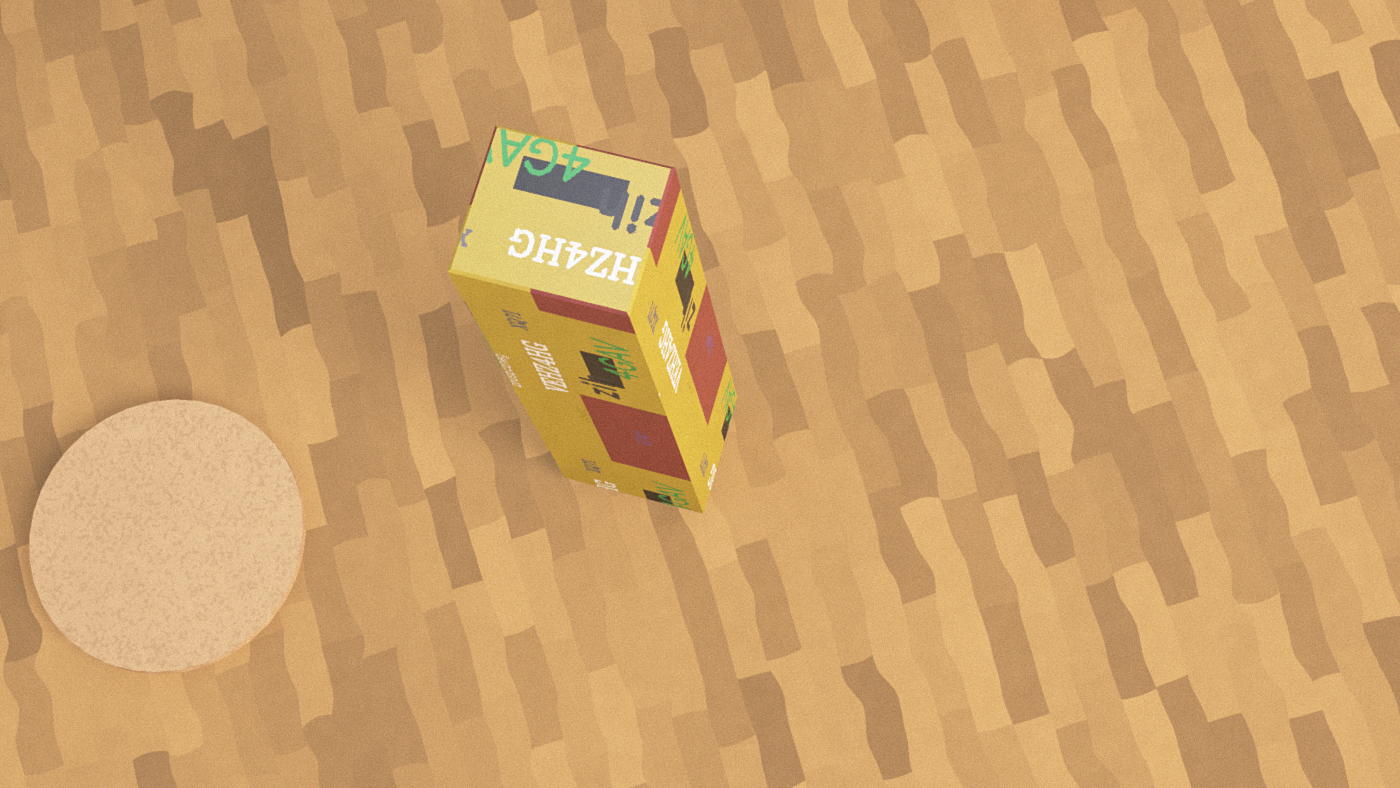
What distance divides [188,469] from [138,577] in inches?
1.46

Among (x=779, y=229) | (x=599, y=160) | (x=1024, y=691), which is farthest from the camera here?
(x=779, y=229)

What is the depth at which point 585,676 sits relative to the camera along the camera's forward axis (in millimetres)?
751

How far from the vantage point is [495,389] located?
2.558ft

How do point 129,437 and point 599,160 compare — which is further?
point 129,437

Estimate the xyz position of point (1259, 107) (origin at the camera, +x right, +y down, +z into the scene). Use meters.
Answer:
(0.177, -0.091, 0.783)

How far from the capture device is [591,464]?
74.0 cm

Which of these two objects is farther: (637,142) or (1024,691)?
(637,142)

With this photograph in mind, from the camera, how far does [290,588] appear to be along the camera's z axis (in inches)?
30.17

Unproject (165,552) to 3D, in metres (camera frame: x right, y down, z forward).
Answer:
(-0.166, 0.049, 0.770)

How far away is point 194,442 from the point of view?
779 millimetres

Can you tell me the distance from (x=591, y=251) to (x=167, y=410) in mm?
250

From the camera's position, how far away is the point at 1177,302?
76.7 cm

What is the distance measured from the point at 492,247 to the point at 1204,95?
0.973ft

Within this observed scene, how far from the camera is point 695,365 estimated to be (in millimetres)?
682

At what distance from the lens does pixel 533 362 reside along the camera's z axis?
25.32 inches

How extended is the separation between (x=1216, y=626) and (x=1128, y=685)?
0.105ft
